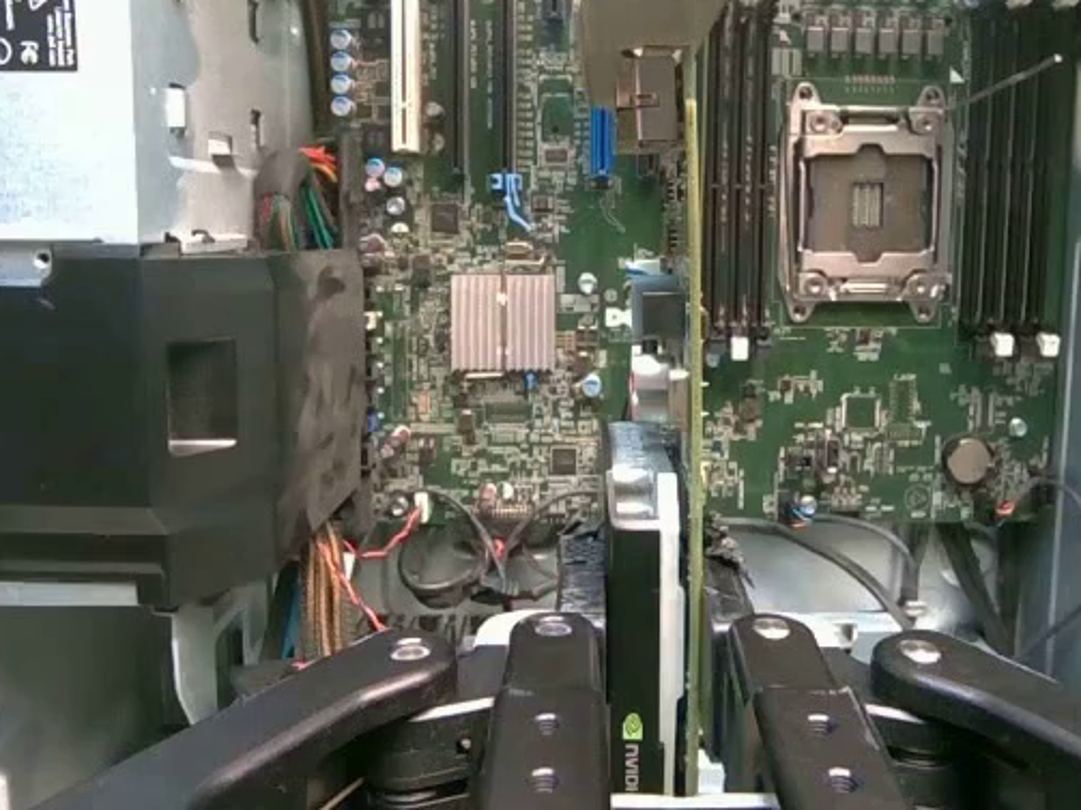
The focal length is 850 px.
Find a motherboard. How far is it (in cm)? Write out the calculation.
Position in the image: (869, 400)
Opposite edges: (340, 166), (1064, 166)
Size in the image = 1064 - 340 = 724 px
Physical size ≈ 31.1 cm
Depth = focal length × physical size / size in the image = 850 × 31.1 / 724 = 36.5 cm
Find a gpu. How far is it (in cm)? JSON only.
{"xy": [645, 572], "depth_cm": 12.3}
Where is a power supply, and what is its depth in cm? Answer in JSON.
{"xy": [50, 16], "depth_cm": 21.2}
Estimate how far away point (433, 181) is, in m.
0.362
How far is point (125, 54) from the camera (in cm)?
21.5
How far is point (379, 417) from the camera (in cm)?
37.0
